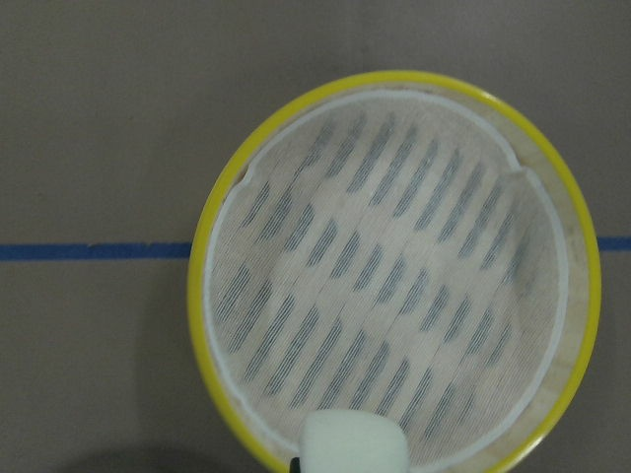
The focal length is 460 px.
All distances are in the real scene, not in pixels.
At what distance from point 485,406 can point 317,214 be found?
15.1 centimetres

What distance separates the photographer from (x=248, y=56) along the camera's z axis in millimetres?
294

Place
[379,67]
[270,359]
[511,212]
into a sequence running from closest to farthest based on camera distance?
[270,359] → [511,212] → [379,67]

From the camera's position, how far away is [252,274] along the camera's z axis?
260mm

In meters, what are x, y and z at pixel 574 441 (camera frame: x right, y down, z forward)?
(0.173, 0.136, 0.306)

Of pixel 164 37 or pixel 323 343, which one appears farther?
pixel 164 37

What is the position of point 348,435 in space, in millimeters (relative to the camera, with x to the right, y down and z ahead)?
(9, 55, 128)

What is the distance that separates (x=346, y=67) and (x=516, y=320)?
193mm

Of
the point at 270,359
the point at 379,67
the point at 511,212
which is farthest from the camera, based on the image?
the point at 379,67

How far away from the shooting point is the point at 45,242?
275 mm

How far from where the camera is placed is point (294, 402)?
0.261 metres

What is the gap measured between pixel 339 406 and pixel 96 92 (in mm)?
240

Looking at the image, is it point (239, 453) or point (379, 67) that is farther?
point (379, 67)

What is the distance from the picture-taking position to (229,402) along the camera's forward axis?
0.739ft

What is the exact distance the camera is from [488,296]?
0.279 m

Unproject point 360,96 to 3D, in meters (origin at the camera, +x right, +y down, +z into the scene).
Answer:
(0.024, -0.079, 0.253)

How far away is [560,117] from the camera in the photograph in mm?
319

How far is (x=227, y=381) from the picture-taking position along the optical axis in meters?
0.239

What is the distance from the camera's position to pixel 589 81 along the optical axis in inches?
12.77

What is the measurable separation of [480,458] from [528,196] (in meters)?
0.155

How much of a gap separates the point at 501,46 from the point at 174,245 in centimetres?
25.8

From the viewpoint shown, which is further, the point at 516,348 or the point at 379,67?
the point at 379,67

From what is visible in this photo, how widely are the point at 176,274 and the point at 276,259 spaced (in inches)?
2.62
